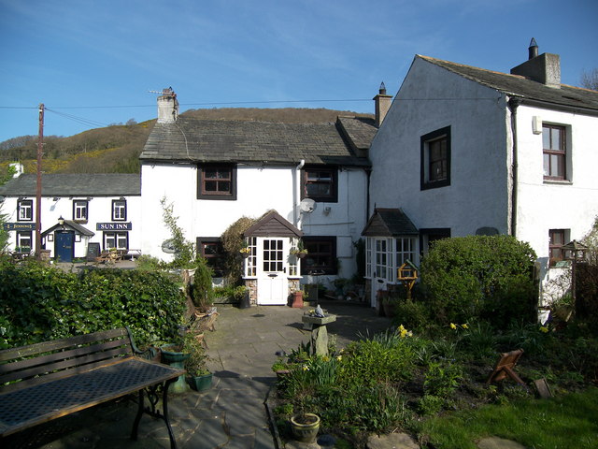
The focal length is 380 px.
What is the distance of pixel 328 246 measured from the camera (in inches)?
609

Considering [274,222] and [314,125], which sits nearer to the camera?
[274,222]

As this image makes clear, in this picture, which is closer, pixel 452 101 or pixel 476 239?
pixel 476 239

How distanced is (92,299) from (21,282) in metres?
0.94

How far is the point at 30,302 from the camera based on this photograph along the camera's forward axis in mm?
5090

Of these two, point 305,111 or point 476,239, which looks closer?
point 476,239

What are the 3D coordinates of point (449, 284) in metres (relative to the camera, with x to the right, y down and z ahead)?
(3.12, 1.24, 7.80)

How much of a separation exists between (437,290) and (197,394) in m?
5.07

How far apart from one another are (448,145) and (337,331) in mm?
6319

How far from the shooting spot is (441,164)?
11828 millimetres

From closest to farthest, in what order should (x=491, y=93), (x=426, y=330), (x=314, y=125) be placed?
(x=426, y=330) → (x=491, y=93) → (x=314, y=125)

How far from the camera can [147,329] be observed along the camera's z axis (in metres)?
6.29

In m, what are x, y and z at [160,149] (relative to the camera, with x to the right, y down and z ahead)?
(-5.37, -2.91, 14.62)

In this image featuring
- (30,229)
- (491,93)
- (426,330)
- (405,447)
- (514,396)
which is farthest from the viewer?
(30,229)

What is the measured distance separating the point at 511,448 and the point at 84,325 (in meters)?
5.68

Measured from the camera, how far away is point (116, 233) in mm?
32312

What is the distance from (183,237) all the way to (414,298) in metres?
8.64

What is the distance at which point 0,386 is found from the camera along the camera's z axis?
387 centimetres

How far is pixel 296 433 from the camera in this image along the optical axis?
13.7ft

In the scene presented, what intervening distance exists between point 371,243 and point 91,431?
34.9 ft

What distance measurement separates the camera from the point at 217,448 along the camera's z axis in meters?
4.12

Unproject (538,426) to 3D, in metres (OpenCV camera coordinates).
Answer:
(2.78, 2.33, 4.38)

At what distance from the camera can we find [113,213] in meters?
32.2
